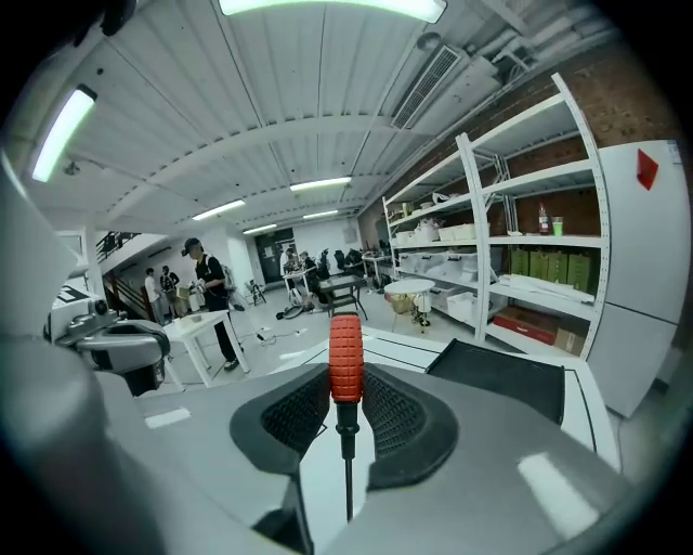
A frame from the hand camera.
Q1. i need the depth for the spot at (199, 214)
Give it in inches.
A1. 102.5 in

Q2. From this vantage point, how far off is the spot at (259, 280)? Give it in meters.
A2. 5.450 m

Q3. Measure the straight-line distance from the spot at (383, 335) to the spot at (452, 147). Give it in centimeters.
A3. 283.6 cm

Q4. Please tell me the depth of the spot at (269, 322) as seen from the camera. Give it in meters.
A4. 3.121 m

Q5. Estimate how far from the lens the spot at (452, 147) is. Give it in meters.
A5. 1.727 m

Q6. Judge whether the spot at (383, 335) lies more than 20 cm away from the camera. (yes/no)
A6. yes

